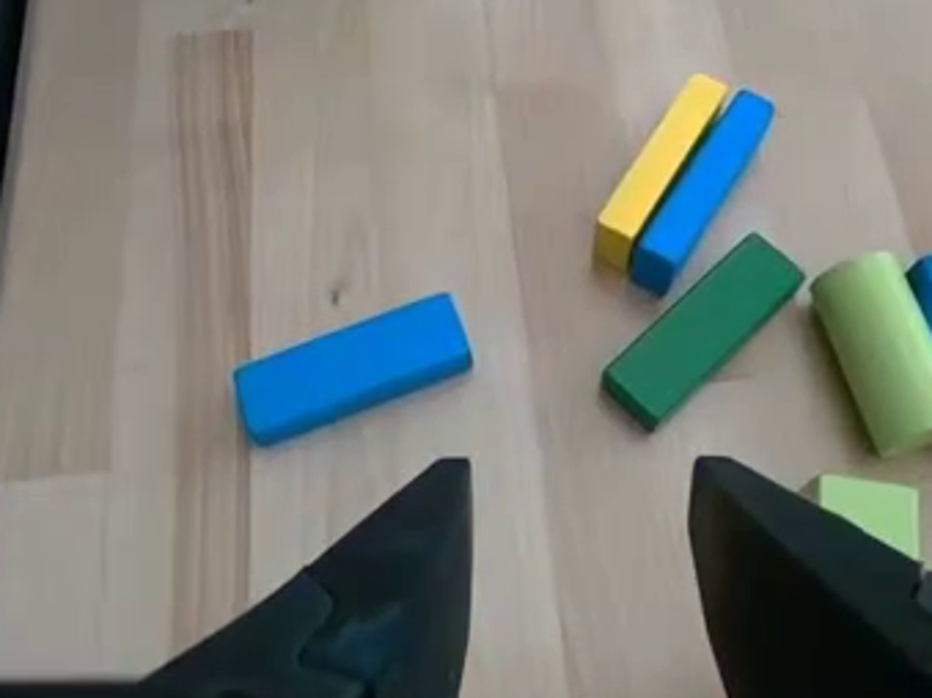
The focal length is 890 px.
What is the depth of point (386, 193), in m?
0.328
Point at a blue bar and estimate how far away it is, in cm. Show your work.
Location: (397, 350)
Endpoints: (239, 411), (463, 328)
Size in pixels = √((463 − 239)² + (411 − 328)²) = 239 px
Physical size ≈ 7.5 cm
Distance from the camera = focal length × physical size / size in pixels = 890 × 7.5 / 239 = 27.9 cm
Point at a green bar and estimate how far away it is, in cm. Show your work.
Location: (735, 298)
Endpoints: (676, 303), (728, 356)
Size in pixels = √((728 − 676)² + (356 − 303)²) = 74 px
Physical size ≈ 2.4 cm
Distance from the camera = focal length × physical size / size in pixels = 890 × 2.4 / 74 = 28.9 cm
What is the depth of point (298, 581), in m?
0.070
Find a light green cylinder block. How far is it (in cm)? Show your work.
Location: (870, 311)
Endpoints: (849, 262), (927, 444)
Size in pixels = √((927 − 849)² + (444 − 262)²) = 198 px
Physical size ≈ 6.2 cm
Distance from the camera = focal length × physical size / size in pixels = 890 × 6.2 / 198 = 27.9 cm
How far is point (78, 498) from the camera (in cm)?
28.5
